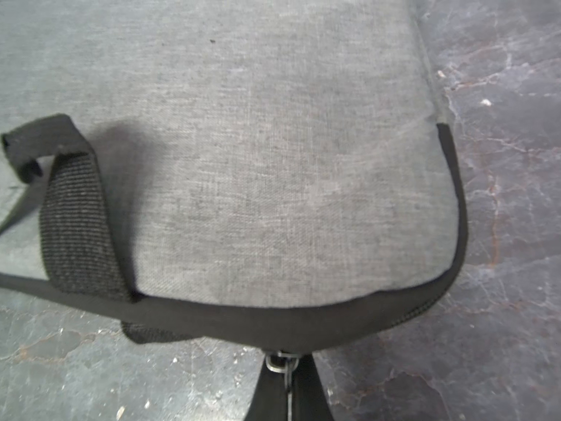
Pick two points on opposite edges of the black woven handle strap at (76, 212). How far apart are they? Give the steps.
Real size ≈ 2.4 cm
Endpoints: (39, 225), (105, 203)
Size in the image = sqrt((105 - 39)^2 + (225 - 203)^2) = 70 px
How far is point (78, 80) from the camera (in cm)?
12.7
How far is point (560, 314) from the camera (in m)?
0.10
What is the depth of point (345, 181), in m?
0.09
